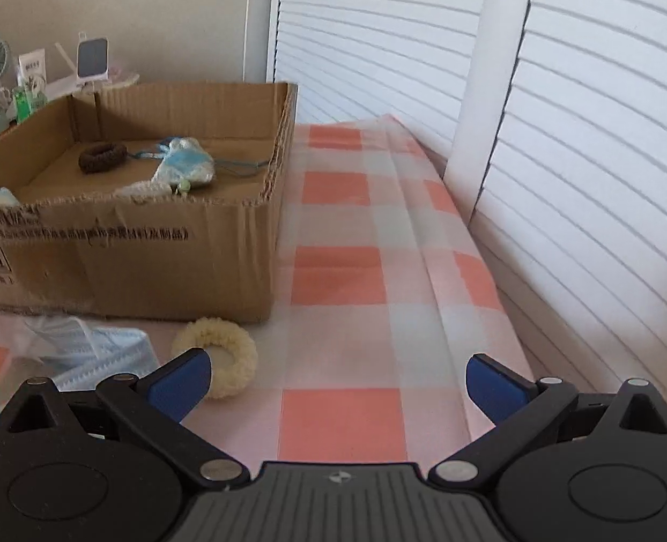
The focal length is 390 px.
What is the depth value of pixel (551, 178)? 27.3 centimeters
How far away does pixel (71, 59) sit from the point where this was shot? 71.8 centimeters
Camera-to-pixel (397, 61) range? 47.2 centimeters
